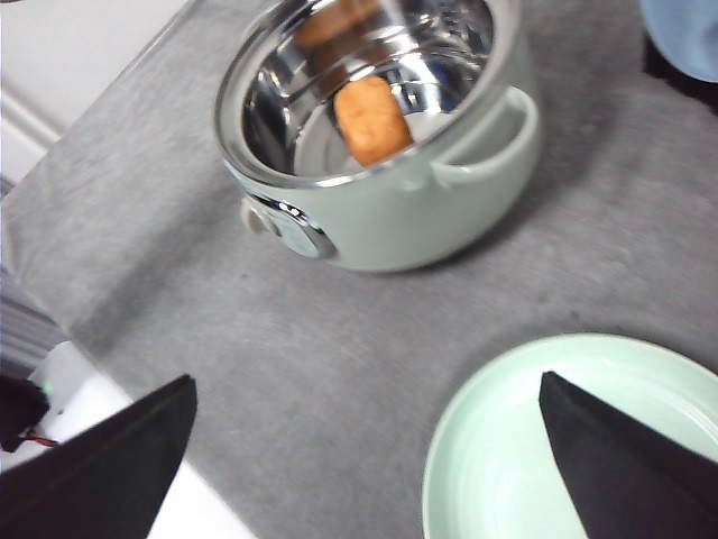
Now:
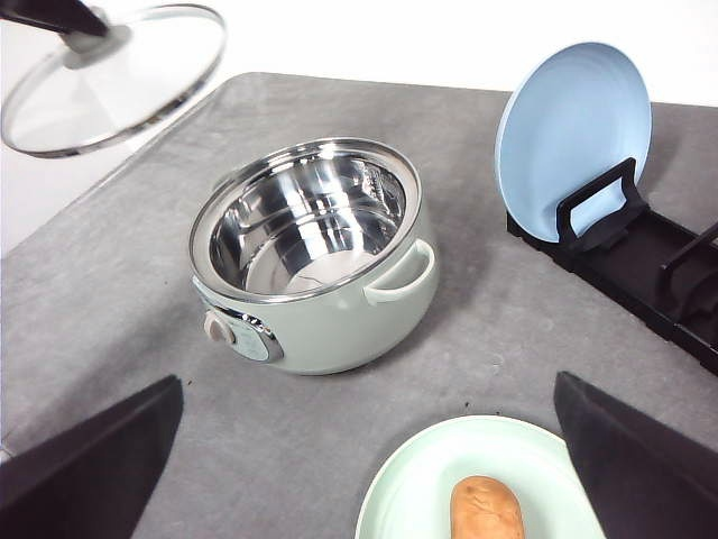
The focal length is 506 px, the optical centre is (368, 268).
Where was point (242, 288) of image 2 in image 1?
[286, 168]
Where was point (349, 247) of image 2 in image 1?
[421, 107]
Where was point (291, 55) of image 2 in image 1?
out of view
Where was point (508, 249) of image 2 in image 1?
[644, 98]
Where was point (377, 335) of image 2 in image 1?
[454, 226]
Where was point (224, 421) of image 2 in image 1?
[281, 322]
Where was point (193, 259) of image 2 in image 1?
[221, 138]
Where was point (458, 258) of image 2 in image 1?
[570, 115]
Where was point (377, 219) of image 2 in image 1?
[457, 65]
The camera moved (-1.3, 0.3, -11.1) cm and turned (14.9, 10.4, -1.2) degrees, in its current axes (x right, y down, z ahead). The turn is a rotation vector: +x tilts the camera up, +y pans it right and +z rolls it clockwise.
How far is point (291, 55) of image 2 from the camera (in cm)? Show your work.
In image 1: out of view, so can't triangulate
Depth by eye ≈ 101.0 cm
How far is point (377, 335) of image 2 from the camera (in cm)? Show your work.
In image 1: (454, 226)
Lens distortion: small
Without the rotation = (454, 226) rotated by (-14.9, -10.4, 1.2) degrees = (361, 360)
Parallax in y = 360 - 335 = 25 px
Pixels from centre = 360 - 268 = 92 px
Depth = (focal length · move down - pixels from centre · move ahead) / parallax = (506 · 0.3 - 92 · (-11.1)) / 25 = (151.8 - (-1021.2)) / 25 = 1173 / 25 = 46.9 cm
